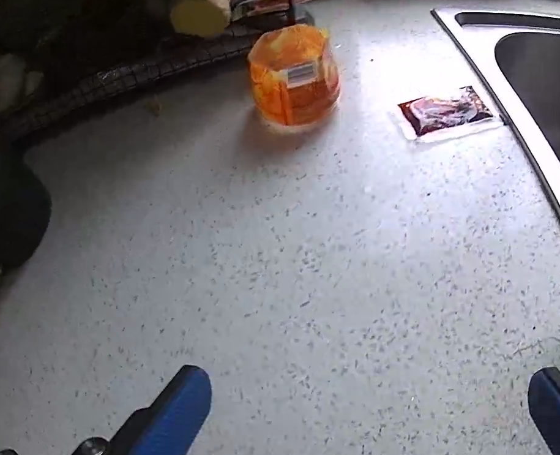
Next: the spot at (72, 187) or the spot at (422, 229), which is closer to the camera? The spot at (422, 229)
Estimate depth: the spot at (113, 291). 240 mm
Work out how far the spot at (264, 94) is from the camera's viewpoint. 257 mm
Depth to the spot at (297, 49), please. 240 mm
If I drew a straight line from the spot at (113, 291) to the spot at (264, 94), how long would it be? 171 mm
